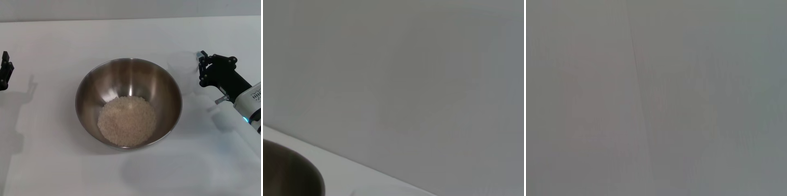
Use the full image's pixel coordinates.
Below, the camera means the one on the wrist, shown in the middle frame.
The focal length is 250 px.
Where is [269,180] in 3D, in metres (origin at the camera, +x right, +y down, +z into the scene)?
(-0.117, 0.076, 0.231)

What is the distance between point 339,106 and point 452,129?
0.21 meters

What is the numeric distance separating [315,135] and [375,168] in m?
0.14

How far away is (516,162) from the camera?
361mm

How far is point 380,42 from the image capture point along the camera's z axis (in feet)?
1.38

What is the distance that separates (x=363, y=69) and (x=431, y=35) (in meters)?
0.13

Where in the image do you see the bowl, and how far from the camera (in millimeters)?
(287, 173), 224 millimeters

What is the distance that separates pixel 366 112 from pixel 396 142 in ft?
0.25

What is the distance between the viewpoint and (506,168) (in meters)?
0.37

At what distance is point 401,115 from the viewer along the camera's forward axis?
0.42m

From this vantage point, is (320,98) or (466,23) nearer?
(466,23)

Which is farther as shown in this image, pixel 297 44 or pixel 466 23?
pixel 297 44

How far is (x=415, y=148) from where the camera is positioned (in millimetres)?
415

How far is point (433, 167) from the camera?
1.334 feet

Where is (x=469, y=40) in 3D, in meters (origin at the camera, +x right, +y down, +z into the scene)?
(0.108, -0.086, 0.368)

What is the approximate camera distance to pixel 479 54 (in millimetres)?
365

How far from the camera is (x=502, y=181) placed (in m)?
0.37
